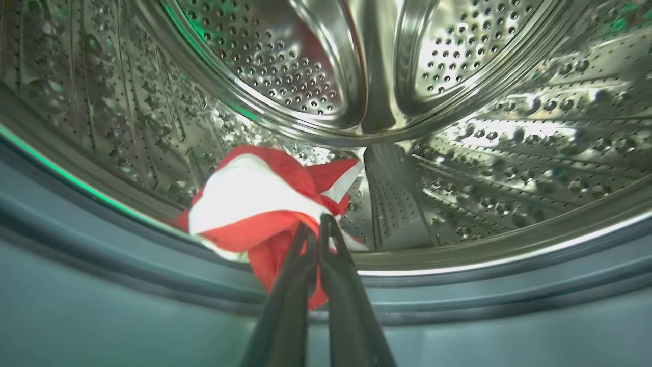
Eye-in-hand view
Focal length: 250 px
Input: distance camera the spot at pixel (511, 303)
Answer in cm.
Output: 12.3cm.
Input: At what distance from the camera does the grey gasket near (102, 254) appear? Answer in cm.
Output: 11.3cm.
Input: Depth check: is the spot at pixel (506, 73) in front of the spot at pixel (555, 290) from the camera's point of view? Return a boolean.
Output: False
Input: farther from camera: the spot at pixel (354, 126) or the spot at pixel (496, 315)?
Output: The spot at pixel (354, 126).
